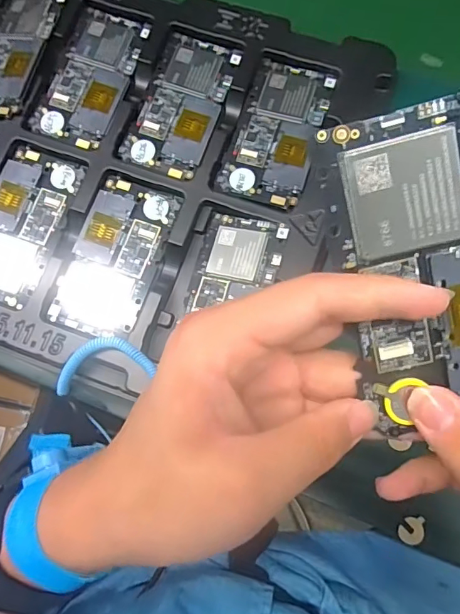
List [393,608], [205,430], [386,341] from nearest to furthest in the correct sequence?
[205,430] → [386,341] → [393,608]

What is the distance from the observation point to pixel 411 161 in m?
0.169

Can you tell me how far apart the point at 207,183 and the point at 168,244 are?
58 millimetres

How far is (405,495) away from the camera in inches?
8.38

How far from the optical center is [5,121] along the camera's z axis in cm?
38.6

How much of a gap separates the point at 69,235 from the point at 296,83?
226 mm

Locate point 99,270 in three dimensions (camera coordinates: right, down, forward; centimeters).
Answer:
(-10.1, -2.9, 36.2)

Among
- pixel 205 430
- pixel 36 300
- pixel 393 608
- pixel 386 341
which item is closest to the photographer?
pixel 205 430

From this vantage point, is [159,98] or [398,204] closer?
[398,204]

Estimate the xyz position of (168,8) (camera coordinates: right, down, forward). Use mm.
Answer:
(-53, -257, 401)

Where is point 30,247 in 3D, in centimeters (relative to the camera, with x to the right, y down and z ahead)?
(-15.9, -4.7, 36.9)

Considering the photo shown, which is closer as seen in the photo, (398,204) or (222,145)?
(398,204)

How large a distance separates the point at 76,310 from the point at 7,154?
148mm

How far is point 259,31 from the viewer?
0.393 meters

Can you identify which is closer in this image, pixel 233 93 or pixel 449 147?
pixel 449 147

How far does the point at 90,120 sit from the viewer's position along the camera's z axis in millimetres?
392

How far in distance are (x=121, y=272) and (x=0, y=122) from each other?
0.168 metres

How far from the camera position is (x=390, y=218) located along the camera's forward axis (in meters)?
0.175

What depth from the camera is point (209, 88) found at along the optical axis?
39.3 centimetres

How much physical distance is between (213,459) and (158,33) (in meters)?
0.380

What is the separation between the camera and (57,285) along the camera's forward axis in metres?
0.362

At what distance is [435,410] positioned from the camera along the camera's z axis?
183mm

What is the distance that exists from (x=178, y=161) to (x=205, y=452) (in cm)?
28.1
